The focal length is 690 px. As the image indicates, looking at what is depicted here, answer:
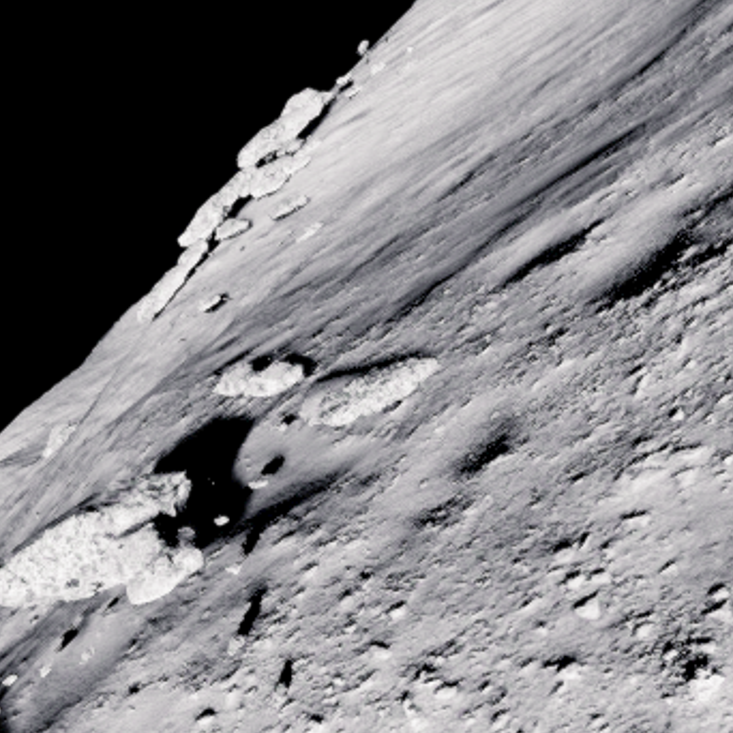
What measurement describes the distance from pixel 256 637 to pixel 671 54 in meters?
7.33

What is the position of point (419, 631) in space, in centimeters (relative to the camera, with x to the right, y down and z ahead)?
(19, 96, 239)

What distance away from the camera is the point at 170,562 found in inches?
130

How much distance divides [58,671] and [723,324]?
395 cm

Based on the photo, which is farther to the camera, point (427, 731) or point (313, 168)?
point (313, 168)

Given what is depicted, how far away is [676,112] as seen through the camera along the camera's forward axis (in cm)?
588

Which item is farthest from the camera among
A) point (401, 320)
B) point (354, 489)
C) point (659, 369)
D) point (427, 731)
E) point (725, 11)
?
point (725, 11)

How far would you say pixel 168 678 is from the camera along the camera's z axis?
304 cm

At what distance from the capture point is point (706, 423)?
8.31ft

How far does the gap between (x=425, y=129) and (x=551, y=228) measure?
10.1 m

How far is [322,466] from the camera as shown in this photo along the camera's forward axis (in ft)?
13.5

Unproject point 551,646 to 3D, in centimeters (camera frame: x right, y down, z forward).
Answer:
(56, 85, 202)

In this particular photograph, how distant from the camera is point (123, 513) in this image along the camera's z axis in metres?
3.79

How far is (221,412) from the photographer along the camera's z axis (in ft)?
21.8

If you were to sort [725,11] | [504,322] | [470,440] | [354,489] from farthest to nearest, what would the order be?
[725,11] → [504,322] → [354,489] → [470,440]

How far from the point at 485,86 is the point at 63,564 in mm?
13063

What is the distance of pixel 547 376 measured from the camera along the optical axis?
11.4 ft

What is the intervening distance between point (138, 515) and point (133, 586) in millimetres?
572

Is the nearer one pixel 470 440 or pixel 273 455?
pixel 470 440

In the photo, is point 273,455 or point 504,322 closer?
point 504,322

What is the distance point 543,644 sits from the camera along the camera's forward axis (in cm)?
204

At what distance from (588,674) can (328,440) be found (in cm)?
268

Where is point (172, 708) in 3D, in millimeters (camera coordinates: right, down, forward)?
(-877, 1543, 2810)
